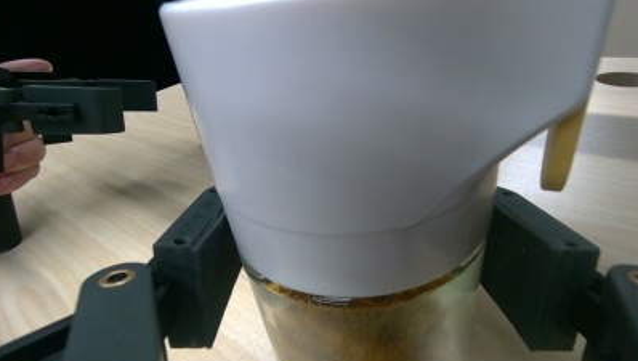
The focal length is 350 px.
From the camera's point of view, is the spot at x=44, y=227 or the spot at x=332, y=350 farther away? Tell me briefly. The spot at x=44, y=227, I'd say.
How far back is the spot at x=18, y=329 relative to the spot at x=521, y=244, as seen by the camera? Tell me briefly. 9.3 centimetres farther.
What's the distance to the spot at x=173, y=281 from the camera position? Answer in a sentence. The depth is 7.1 centimetres.
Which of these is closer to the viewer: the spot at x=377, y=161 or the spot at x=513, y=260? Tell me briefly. Going with the spot at x=377, y=161.
